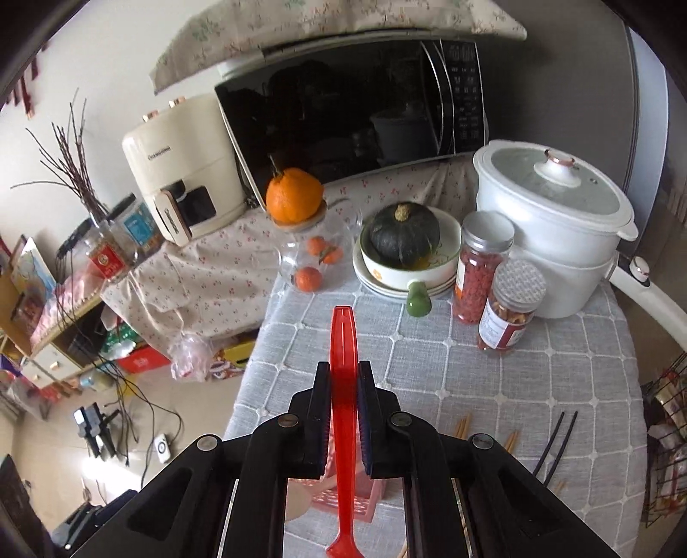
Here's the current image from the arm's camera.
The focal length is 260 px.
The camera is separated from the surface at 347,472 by 10 centimetres.
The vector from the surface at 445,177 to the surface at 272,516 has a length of 59 centimetres.
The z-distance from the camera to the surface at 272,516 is 4 centimetres.
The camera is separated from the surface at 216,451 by 6 centimetres.
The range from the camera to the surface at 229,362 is 66 centimetres.
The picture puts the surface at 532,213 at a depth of 20 centimetres.
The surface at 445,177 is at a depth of 49 centimetres.
